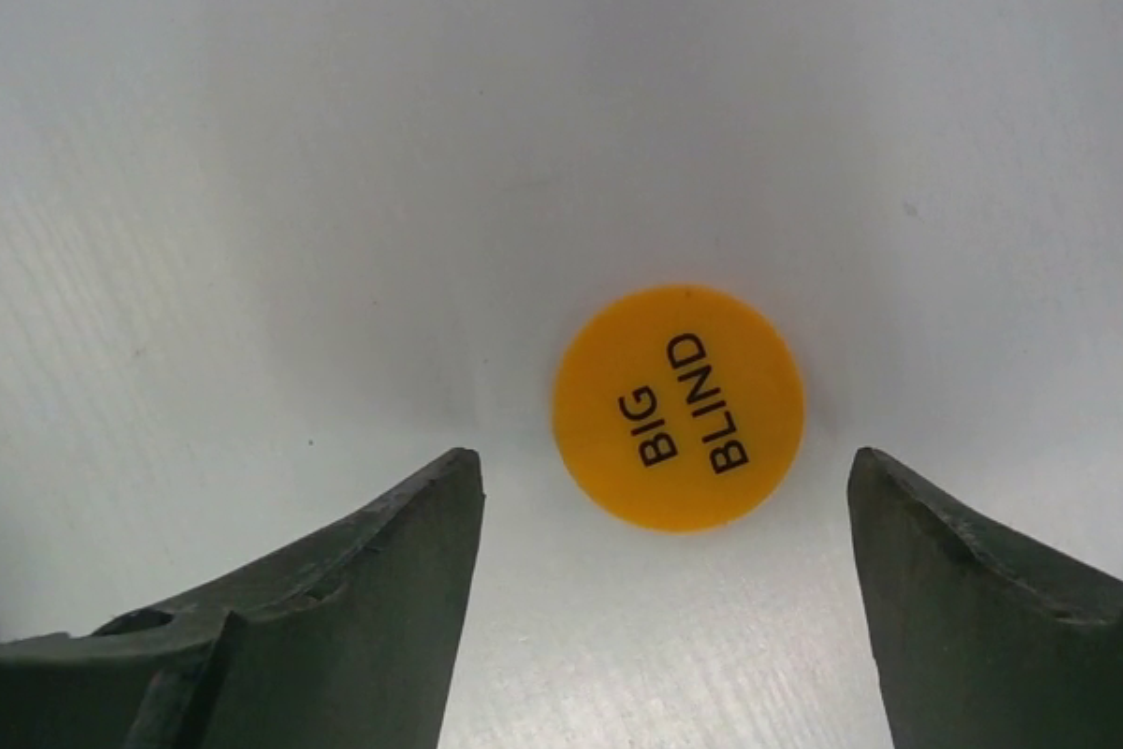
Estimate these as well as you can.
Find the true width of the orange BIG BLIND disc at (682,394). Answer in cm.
Looks like 4.8 centimeters.
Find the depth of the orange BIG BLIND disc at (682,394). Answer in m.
Somewhere near 0.155 meters.
